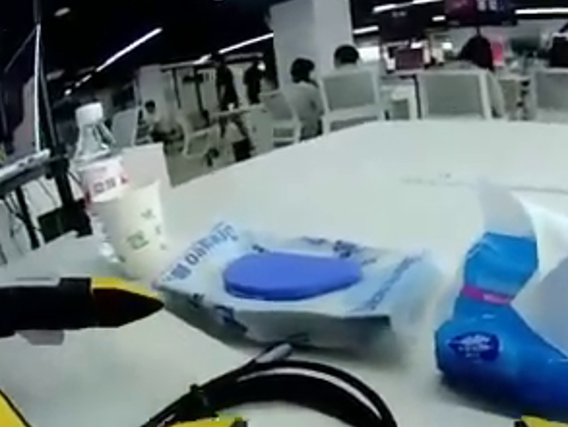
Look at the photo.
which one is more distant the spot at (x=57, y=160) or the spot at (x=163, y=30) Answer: The spot at (x=163, y=30).
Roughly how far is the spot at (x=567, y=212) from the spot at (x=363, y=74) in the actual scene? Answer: Approximately 316.6 cm.
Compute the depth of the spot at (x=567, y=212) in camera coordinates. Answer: Approximately 34.1 cm.
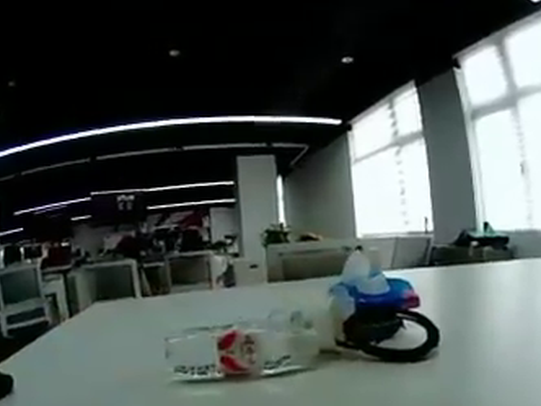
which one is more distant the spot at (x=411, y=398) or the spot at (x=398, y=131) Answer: The spot at (x=398, y=131).
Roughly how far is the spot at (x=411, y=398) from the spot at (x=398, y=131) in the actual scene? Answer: Approximately 424.4 cm.
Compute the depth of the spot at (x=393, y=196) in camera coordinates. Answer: Approximately 415.7 cm.
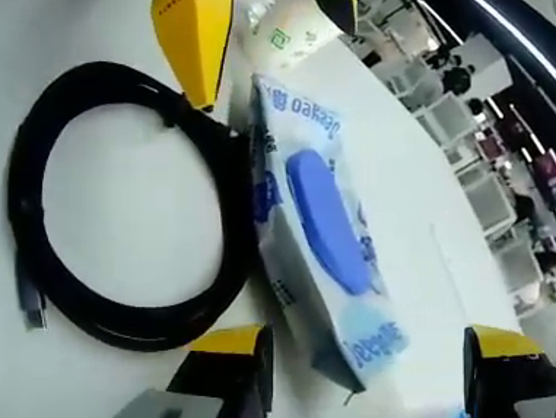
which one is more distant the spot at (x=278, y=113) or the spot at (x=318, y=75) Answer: The spot at (x=318, y=75).
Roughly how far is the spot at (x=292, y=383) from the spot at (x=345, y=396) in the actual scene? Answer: Approximately 4.0 cm.
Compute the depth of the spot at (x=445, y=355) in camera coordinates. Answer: Approximately 26.1 cm.
